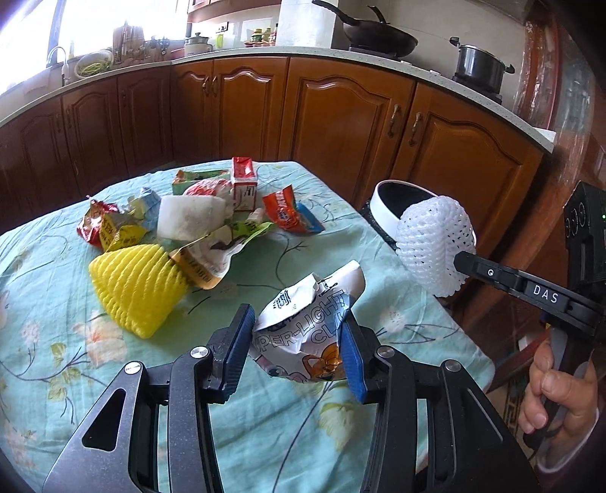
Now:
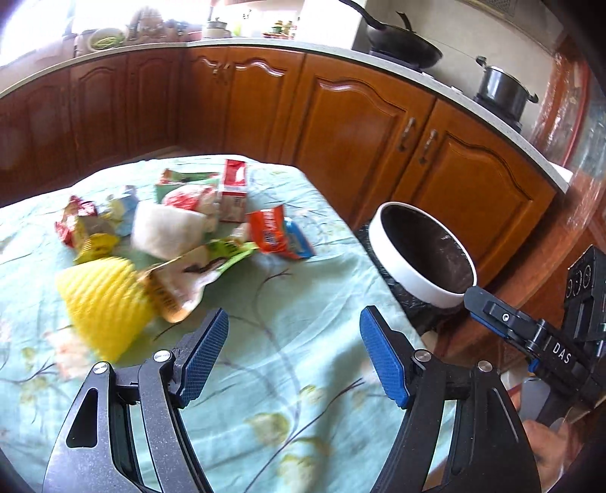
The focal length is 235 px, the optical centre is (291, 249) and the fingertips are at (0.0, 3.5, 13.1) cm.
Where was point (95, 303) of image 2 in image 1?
[132, 279]
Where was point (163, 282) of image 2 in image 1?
[195, 257]
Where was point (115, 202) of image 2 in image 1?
[137, 201]
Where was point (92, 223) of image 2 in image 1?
[118, 220]
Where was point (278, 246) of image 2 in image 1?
[292, 222]
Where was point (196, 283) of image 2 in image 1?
[223, 256]
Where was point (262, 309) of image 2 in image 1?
[284, 276]
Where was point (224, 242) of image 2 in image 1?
[244, 222]
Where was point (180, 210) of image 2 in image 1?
[203, 196]
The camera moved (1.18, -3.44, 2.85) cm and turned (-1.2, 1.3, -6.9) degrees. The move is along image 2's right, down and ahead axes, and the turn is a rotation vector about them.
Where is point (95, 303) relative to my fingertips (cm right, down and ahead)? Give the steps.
Same point in image 1: (132, 279)
Lens distortion: too large to triangulate
Estimated depth ≈ 12.1 cm
Right of the camera ≈ -14.2 cm
Down from the camera ≈ 3.9 cm
Offset = (right, down, depth) − fingertips = (-14.2, 3.9, 12.1) − (0.0, 3.5, 13.1) = (-14.2, 0.4, -1.0) cm
Would closing now pinch that exact spot? no
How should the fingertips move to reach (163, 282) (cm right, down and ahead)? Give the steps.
Same point in image 1: (195, 257)
Lens distortion: too large to triangulate
Estimated depth ≈ 16.8 cm
Right of the camera ≈ -10.3 cm
Down from the camera ≈ 2.7 cm
Offset = (right, down, depth) − fingertips = (-10.3, 2.7, 16.8) − (0.0, 3.5, 13.1) = (-10.3, -0.8, 3.7) cm
Would closing now pinch that exact spot? no
